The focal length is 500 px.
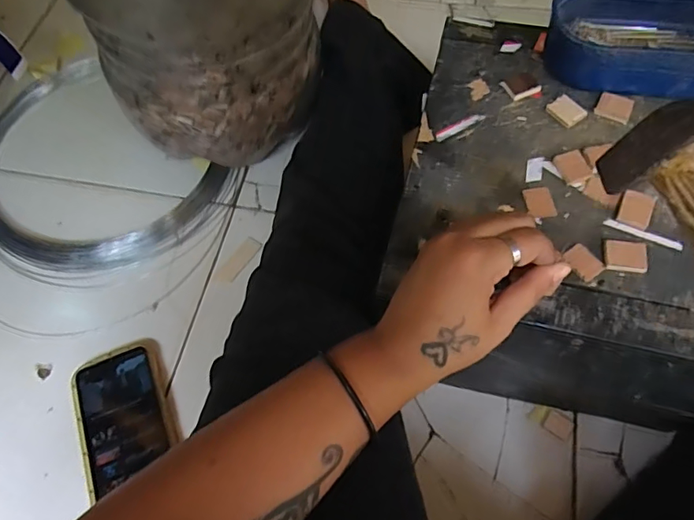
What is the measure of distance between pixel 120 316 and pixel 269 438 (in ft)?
1.173

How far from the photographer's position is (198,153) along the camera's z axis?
0.556 metres

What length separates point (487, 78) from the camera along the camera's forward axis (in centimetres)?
40.9

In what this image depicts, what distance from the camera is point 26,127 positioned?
666 mm

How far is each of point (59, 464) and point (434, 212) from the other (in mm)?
435

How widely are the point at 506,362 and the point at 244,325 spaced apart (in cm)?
21.7

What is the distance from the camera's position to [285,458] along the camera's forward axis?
0.819 ft

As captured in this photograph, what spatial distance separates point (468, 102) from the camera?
39.8 centimetres

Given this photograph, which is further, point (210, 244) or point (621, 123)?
point (210, 244)

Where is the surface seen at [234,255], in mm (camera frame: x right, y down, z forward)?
(-131, -5, 584)

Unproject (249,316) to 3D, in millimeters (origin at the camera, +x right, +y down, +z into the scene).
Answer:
(-82, 48, 422)

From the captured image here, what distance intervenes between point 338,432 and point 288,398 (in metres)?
0.033

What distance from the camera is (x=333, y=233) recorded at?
0.461 metres

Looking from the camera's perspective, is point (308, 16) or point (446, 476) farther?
point (308, 16)

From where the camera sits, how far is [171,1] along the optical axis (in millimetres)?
397

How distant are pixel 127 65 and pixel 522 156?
0.372 meters

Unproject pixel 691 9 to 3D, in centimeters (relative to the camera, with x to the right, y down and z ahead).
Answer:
(27.0, -19.6, 39.2)

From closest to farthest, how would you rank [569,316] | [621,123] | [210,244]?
[569,316]
[621,123]
[210,244]

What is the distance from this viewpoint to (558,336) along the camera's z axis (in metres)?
0.323

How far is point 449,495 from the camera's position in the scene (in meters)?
0.458

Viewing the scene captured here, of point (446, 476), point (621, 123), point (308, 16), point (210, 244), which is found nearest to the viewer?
point (621, 123)

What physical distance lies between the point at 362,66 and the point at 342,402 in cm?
44.2

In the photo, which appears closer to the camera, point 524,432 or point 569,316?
point 569,316
